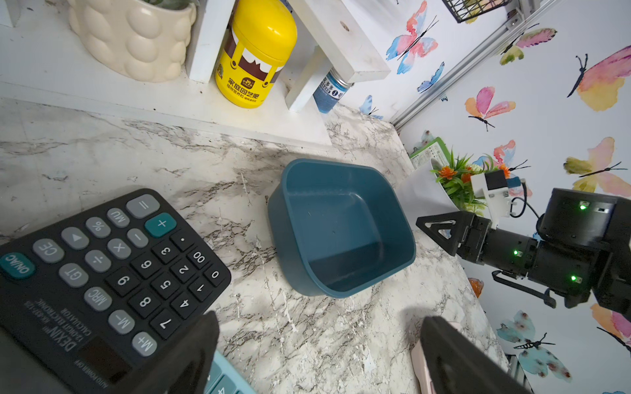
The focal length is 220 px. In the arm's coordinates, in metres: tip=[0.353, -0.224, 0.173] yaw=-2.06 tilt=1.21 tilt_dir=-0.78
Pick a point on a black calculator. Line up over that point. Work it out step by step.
Black calculator: pixel (115, 276)
Spot straight below the gripper: (209, 352)
Error right in the image ≈ -0.086 m
Error up in the image ≈ 0.040 m
Image right, in the arm's axes = (cos(yaw), sin(yaw)) = (cos(-2.06), sin(-2.06)) = (-0.470, -0.883)
Image up, in the arm's axes = (-sin(yaw), cos(yaw)) = (0.883, -0.470)
Move = error right * image right + error up * image up = -0.086 * (-0.470, -0.883) + 0.040 * (0.883, -0.470) = (0.076, 0.057) m
Target = tip + move = (0.353, -0.224) + (0.076, 0.057) = (0.429, -0.167) m
Length of the move = sqrt(0.076^2 + 0.057^2) = 0.095 m
Lined up before moving (within 0.02 m)? 0.095 >= 0.02, so no
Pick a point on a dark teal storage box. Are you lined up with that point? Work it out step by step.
Dark teal storage box: pixel (340, 227)
Spot straight below the gripper: (209, 352)
Error right in the image ≈ 0.155 m
Error up in the image ≈ 0.168 m
Image right, in the arm's axes = (cos(yaw), sin(yaw)) = (cos(-2.06), sin(-2.06)) = (-0.470, -0.883)
Image up, in the arm's axes = (-sin(yaw), cos(yaw)) = (0.883, -0.470)
Move = error right * image right + error up * image up = 0.155 * (-0.470, -0.883) + 0.168 * (0.883, -0.470) = (0.075, -0.216) m
Target = tip + move = (0.353, -0.224) + (0.075, -0.216) = (0.428, -0.440) m
Length of the move = sqrt(0.075^2 + (-0.216)^2) = 0.229 m
Lined up (within 0.02 m)? 0.229 >= 0.02, so no
